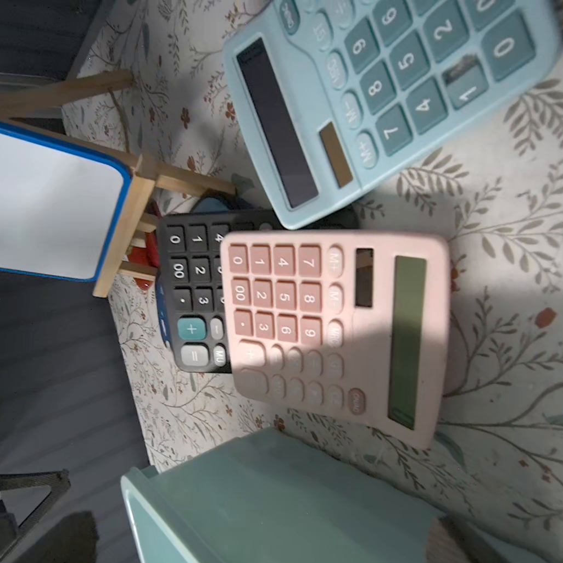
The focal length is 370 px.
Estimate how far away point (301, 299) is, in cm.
24.1
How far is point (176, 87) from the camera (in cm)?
35.1
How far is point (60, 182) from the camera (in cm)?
27.8
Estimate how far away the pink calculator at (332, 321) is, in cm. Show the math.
Physical size ≈ 11.9 cm
Edge pixels: (329, 416), (336, 230)
Size in pixels = sqrt((336 - 329)^2 + (416 - 230)^2) = 186 px
Distance from the camera = focal length * physical size / size in pixels = 370 * 11.9 / 186 = 23.7 cm
